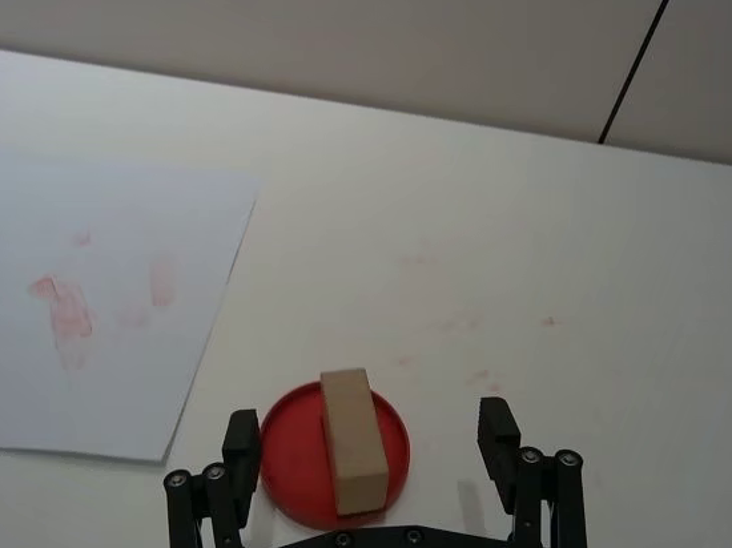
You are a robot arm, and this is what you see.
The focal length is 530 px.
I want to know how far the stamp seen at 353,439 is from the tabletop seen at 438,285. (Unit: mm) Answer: It's about 135 mm.
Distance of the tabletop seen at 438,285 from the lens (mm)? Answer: It's about 316 mm away.
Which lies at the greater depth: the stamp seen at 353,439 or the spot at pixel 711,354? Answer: The spot at pixel 711,354 is farther.
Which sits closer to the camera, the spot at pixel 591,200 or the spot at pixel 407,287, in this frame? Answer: That would be the spot at pixel 407,287.
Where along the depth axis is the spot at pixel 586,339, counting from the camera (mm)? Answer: The spot at pixel 586,339 sits about 303 mm away.
